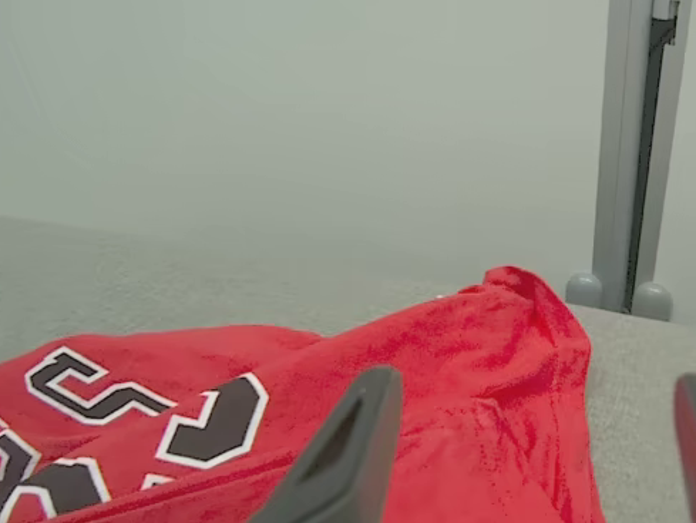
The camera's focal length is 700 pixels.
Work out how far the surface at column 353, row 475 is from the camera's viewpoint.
0.085 metres
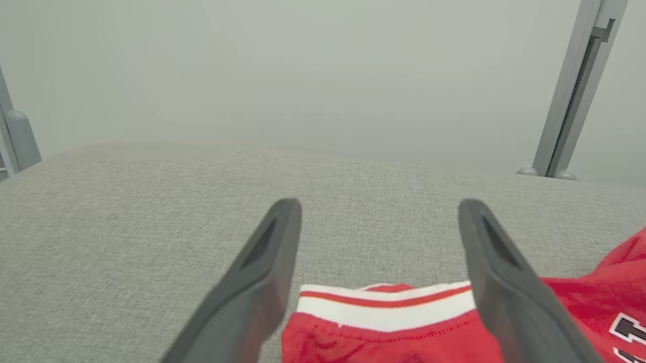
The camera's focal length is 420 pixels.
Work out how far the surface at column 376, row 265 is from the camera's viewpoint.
0.275 metres
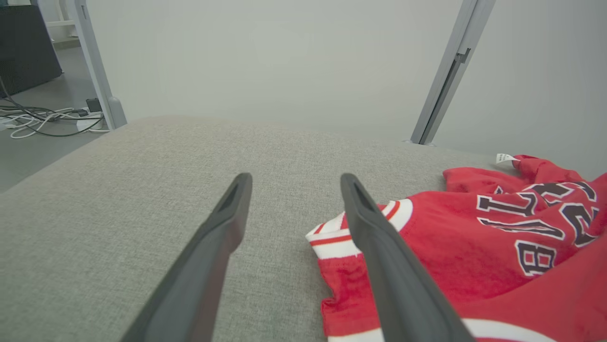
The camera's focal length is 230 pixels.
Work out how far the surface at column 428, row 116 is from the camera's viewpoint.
0.644 metres
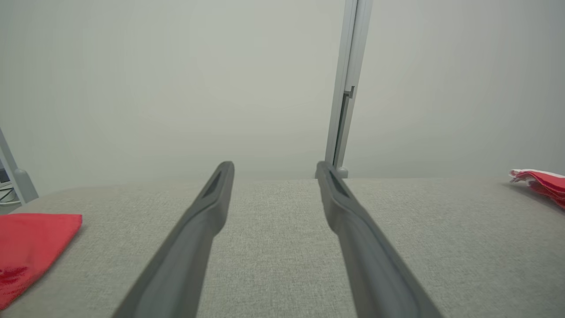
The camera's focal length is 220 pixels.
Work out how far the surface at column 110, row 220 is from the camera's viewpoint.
0.286 metres
